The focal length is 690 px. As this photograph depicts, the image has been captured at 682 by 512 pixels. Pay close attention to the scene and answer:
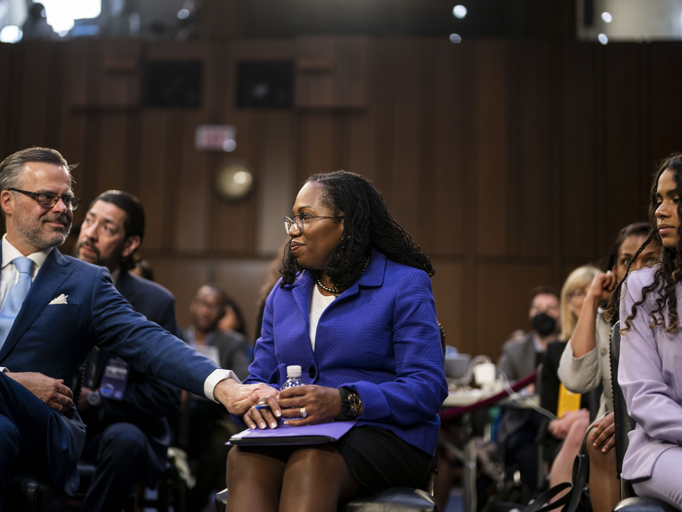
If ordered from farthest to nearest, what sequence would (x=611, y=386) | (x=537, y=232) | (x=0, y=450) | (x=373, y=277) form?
(x=537, y=232), (x=611, y=386), (x=373, y=277), (x=0, y=450)

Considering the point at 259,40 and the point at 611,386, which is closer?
the point at 611,386

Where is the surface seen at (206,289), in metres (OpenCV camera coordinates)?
(-0.96, 0.24, 4.88)

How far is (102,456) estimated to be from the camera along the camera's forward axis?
2386 mm

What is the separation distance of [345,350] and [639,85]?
6.65m

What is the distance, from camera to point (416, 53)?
293 inches

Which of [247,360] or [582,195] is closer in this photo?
[247,360]

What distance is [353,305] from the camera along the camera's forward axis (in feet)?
6.39

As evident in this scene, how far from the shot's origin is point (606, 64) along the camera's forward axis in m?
7.38

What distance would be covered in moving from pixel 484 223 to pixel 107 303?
5.64m

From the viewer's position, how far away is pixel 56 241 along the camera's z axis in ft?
7.37

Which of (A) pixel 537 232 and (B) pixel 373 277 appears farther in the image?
(A) pixel 537 232

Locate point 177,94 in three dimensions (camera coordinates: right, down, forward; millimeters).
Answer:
(-1772, -1749, 7470)

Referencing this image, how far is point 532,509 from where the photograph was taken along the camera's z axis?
85.9 inches

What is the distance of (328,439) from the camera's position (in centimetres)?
158

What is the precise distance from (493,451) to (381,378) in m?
3.34

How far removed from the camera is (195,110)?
7.40 meters

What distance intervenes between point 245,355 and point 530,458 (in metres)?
1.79

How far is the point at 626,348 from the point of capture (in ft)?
5.88

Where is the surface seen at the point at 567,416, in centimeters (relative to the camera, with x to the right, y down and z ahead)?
(96, 68, 295)

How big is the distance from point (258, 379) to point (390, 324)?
42 cm

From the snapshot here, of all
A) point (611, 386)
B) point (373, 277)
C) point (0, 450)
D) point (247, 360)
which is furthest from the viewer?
point (247, 360)

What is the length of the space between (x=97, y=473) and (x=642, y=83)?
691 centimetres
